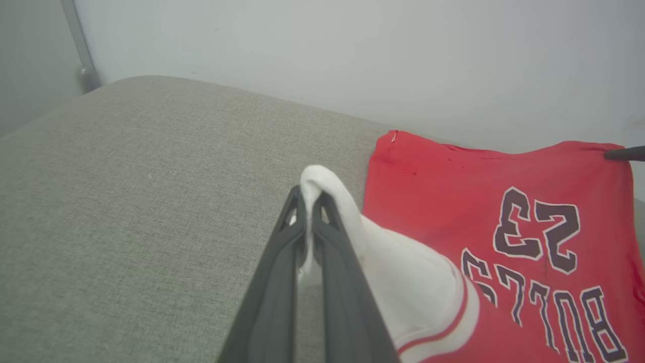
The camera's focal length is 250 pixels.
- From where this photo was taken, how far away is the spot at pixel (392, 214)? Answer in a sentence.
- The depth is 10.1 inches.
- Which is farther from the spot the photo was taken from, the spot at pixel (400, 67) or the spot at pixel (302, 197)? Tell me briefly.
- The spot at pixel (400, 67), by depth.
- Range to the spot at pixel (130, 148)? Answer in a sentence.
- That's 10.4 inches.
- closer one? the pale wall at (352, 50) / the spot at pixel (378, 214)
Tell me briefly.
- The spot at pixel (378, 214), I think.
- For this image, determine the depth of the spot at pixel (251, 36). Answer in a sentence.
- It's roughly 22.0 inches from the lens.
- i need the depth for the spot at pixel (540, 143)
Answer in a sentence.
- It's about 25.1 inches away.
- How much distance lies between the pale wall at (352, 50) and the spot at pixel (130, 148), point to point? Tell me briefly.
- Around 18.4 inches, point to point.
